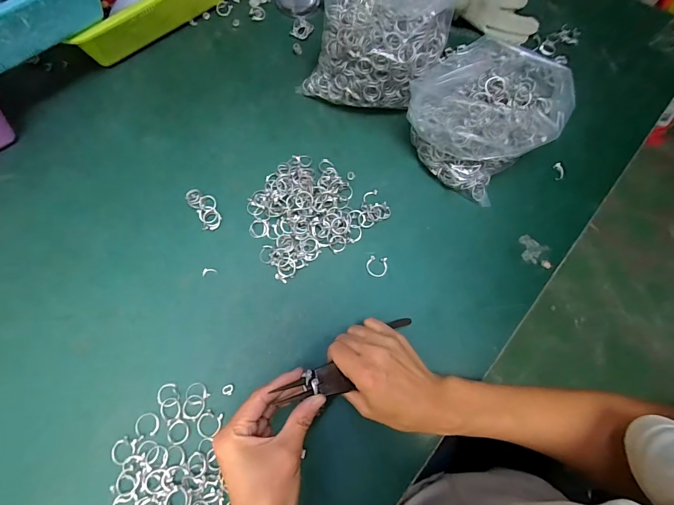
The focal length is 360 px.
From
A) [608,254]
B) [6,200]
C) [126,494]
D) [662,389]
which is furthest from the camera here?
[608,254]

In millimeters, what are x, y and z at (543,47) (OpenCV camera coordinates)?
(303, -302, 534)

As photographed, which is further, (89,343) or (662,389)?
(662,389)

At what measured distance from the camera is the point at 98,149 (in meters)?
0.472

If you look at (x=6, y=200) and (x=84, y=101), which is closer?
(x=6, y=200)

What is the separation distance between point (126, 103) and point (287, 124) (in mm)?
226

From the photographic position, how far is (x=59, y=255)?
430 mm

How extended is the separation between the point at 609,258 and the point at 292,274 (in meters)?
1.150

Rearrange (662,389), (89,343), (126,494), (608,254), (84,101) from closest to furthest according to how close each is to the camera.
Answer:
(126,494), (89,343), (84,101), (662,389), (608,254)

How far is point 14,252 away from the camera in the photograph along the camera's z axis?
430mm

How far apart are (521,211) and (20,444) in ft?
1.991

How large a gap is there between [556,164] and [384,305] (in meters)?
0.289

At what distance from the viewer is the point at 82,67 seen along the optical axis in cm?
52.0

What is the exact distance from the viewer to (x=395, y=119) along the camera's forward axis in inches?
19.64

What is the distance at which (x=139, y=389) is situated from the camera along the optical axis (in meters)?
0.377

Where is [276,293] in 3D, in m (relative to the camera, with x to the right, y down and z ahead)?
(-0.068, 0.047, 0.409)

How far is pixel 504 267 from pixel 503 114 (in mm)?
167

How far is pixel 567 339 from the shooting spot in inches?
44.49

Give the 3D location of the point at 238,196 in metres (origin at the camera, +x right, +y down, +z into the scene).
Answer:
(-0.122, -0.069, 0.448)

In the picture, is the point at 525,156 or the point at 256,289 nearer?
the point at 256,289

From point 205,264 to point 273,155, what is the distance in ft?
0.532

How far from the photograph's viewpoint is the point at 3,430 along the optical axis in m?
0.368

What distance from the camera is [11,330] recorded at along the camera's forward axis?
401 mm
